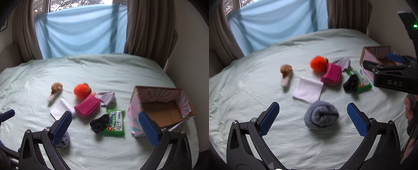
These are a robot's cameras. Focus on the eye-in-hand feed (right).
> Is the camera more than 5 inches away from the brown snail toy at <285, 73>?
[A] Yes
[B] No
[A]
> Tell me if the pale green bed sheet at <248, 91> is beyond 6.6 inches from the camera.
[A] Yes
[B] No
[A]
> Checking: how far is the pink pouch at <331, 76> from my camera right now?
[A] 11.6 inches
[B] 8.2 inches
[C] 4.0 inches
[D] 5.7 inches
[A]
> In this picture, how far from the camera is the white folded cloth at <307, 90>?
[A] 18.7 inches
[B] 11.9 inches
[B]
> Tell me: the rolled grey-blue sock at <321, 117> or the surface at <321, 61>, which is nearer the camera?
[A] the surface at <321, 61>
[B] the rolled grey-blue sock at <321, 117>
[B]
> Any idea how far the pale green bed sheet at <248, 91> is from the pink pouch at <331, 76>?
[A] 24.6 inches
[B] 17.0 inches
[B]
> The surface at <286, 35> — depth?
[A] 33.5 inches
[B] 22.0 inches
[A]
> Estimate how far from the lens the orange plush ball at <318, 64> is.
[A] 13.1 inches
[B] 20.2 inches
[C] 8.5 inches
[A]
